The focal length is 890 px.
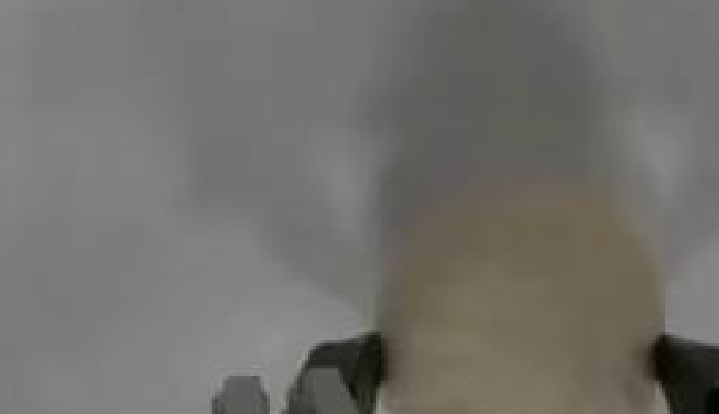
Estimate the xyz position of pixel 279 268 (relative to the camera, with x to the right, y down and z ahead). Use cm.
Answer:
(-2.1, 1.6, 25.3)

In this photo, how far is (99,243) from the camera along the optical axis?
0.252m

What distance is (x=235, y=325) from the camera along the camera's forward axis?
25.4cm

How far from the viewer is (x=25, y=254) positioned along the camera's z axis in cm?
25.1

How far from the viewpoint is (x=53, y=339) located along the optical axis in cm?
25.3

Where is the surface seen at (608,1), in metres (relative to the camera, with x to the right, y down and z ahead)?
(0.072, -0.059, 0.246)

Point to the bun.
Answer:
[521,309]

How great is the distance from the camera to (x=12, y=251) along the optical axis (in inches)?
9.87

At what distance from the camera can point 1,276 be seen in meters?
0.251

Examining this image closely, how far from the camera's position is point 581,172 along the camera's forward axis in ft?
0.817

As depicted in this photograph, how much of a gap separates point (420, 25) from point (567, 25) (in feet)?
0.138

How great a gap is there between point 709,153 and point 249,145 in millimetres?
131

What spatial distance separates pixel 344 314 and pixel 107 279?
0.064 metres

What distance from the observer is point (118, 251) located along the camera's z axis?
252mm

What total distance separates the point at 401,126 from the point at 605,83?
0.060 meters
